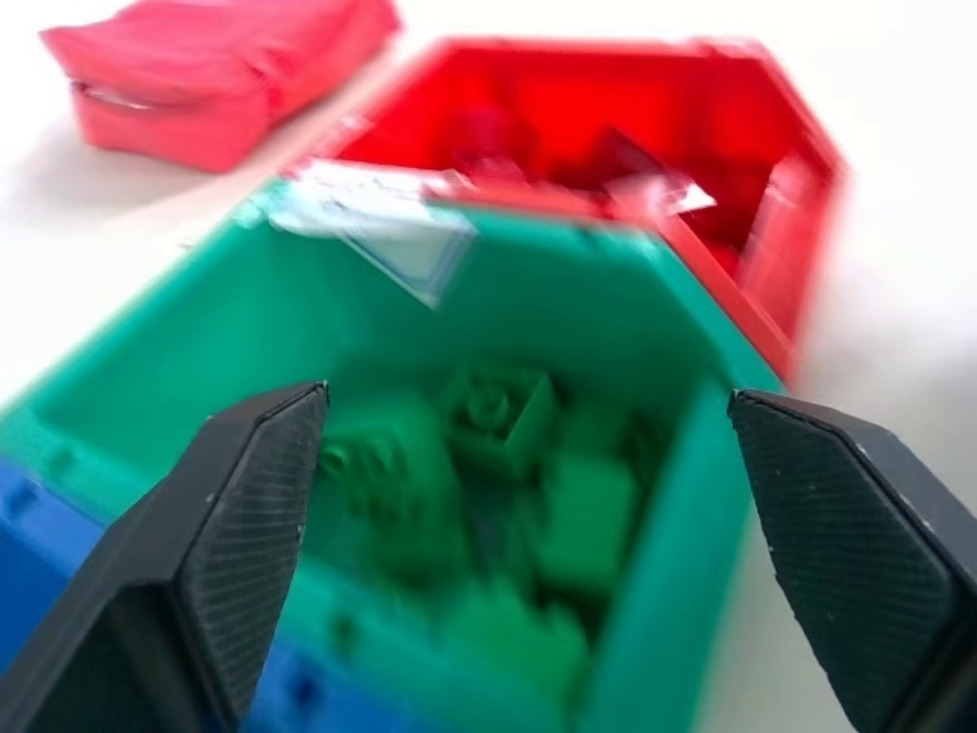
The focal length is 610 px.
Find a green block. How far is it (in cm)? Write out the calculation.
Pixel: (496, 405)
Edges: (445, 395), (548, 432)
Size in the image = sqrt((548 - 445)^2 + (432 - 395)^2) = 109 px
True size ≈ 3.6 cm
Distance = focal length * true size / size in the image = 610 * 3.6 / 109 = 20.1 cm
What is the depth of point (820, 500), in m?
0.076
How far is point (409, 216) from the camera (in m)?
0.179
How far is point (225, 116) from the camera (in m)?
0.384
